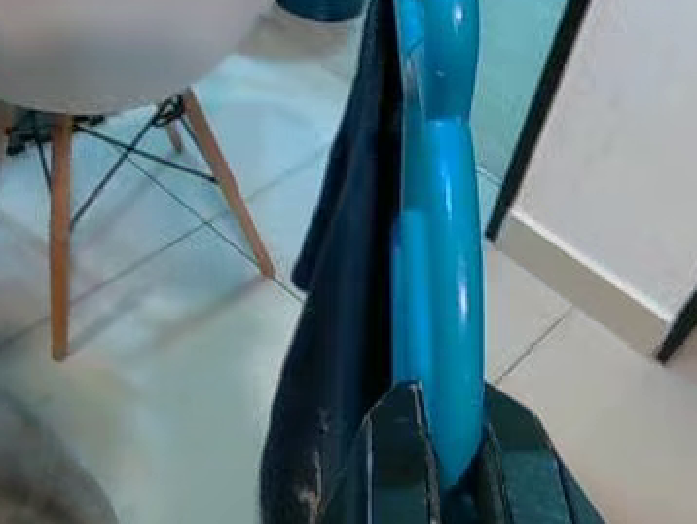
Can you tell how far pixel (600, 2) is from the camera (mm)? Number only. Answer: 988
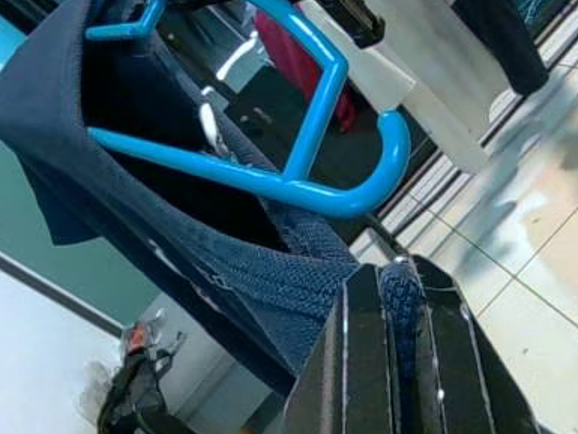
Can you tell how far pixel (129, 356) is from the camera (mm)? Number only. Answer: 1531
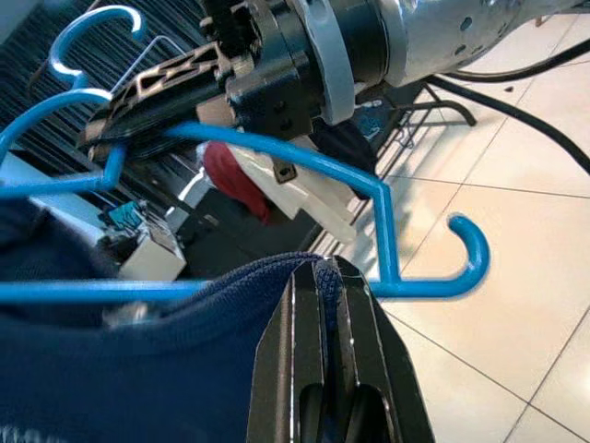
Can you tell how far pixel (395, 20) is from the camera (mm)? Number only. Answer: 159
